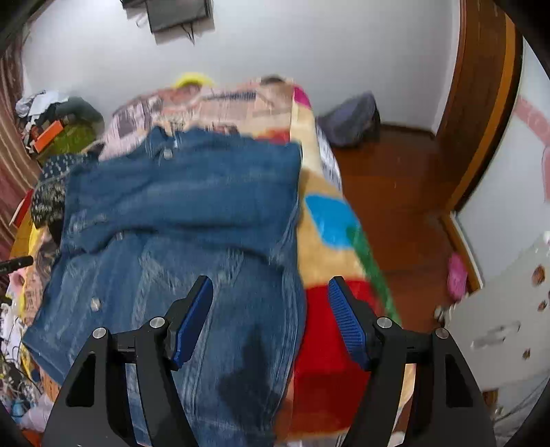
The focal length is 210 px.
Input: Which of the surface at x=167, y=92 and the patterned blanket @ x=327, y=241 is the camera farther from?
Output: The surface at x=167, y=92.
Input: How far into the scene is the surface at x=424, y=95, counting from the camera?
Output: Around 115.2 centimeters.
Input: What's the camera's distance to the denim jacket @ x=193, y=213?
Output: Around 24.1 centimeters.
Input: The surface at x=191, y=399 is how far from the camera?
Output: Around 11.9 centimeters.
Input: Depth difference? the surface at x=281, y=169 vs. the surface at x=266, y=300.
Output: Around 9.1 centimeters.
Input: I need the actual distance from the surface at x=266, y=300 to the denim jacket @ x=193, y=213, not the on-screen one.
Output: Around 13.3 centimeters.
